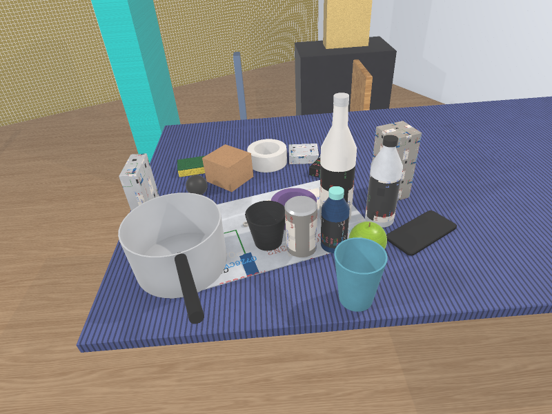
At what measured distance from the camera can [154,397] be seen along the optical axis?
1.433m

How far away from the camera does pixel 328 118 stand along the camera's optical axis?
137.4cm

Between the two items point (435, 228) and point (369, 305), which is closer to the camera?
point (369, 305)

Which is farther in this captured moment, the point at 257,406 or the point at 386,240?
the point at 257,406

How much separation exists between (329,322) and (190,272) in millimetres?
264

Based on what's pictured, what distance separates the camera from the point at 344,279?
65.1 centimetres

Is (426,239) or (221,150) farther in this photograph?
(221,150)

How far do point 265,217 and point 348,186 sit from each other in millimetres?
196

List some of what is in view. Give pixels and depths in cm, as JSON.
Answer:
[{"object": "box", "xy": [228, 167], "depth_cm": 98.4}, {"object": "ball", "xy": [196, 185], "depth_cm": 98.6}, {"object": "pot", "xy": [171, 236], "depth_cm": 88.7}, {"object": "bottle", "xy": [334, 219], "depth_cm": 76.3}]

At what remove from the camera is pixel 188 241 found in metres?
0.870

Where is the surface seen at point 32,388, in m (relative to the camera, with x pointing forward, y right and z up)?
(1.487, -0.954, -0.710)

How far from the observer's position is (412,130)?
871mm

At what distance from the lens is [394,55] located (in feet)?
8.498

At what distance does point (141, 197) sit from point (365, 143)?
717 millimetres

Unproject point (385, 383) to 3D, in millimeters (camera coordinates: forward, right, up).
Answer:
(1428, 412, -664)

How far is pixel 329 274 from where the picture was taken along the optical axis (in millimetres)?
775

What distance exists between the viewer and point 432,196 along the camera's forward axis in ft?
3.174

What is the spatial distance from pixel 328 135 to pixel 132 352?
1314 mm
